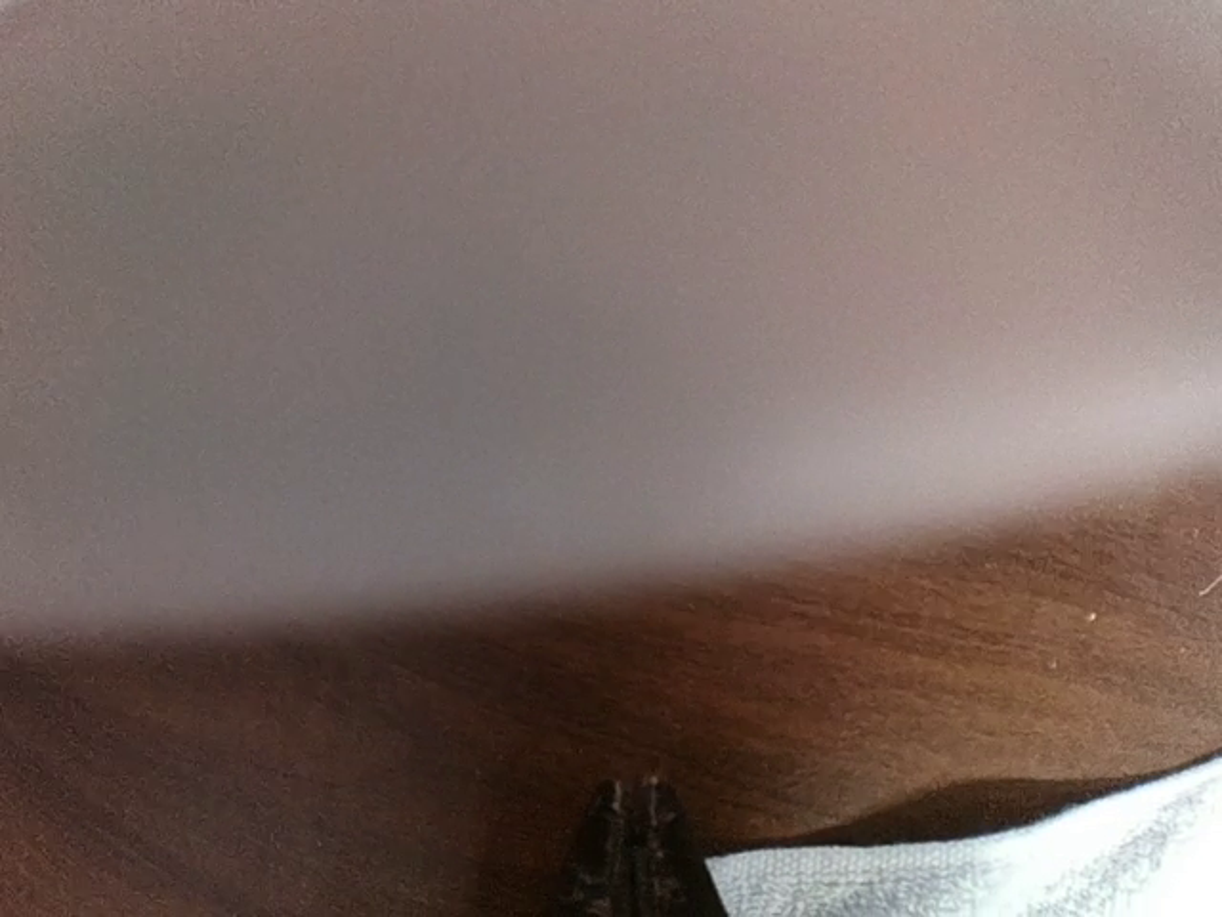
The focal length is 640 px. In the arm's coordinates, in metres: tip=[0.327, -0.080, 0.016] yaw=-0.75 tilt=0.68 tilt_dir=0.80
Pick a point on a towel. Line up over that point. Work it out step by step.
Towel: pixel (1135, 851)
Where the gripper would land: (632, 800)
Offset right in the image ≈ 0.109 m
Offset up in the image ≈ -0.027 m
Image right, in the arm's axes = (cos(yaw), sin(yaw)) = (cos(-0.75), sin(-0.75)) = (0.732, -0.682)
Image up, in the arm's axes = (-sin(yaw), cos(yaw)) = (0.682, 0.732)
Move = offset right × image right + offset up × image up = 0.109 × (0.732, -0.682) + (-0.027) × (0.682, 0.732) = (0.061, -0.094) m
Target = tip + move = (0.327, -0.080) + (0.061, -0.094) = (0.388, -0.174) m
Distance to move = √(0.061² + (-0.094)²) = 0.112 m
Lined up to begin with (within 0.02 m)? 0.112 ≥ 0.02, so no
